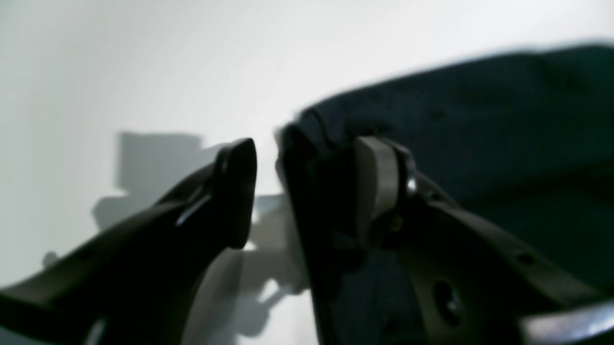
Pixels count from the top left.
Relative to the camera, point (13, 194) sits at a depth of 16 cm.
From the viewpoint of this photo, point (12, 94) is 16 cm away.
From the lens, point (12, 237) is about 15 cm away.
